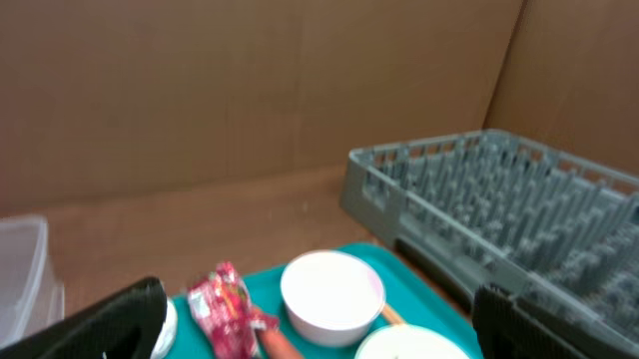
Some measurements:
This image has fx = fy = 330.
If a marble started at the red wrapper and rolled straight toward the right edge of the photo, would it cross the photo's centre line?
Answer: yes
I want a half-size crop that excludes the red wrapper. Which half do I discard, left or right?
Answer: left
